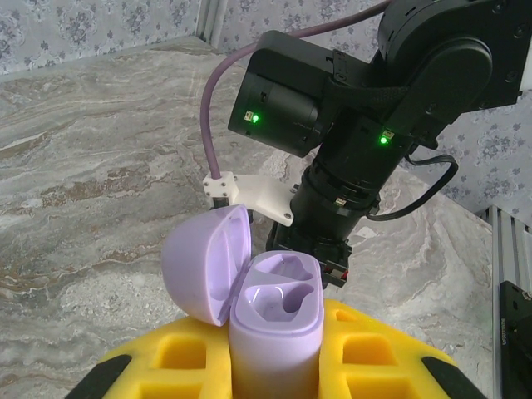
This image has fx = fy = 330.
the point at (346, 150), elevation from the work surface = 18.8 cm
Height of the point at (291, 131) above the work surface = 19.0 cm
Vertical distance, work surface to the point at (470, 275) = 0.0 cm
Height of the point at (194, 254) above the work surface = 24.4 cm
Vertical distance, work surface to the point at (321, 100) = 21.3 cm
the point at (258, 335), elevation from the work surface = 24.3 cm
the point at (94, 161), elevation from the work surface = 0.0 cm
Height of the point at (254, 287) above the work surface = 23.9 cm
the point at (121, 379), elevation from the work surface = 23.5 cm
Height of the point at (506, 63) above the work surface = 27.5 cm
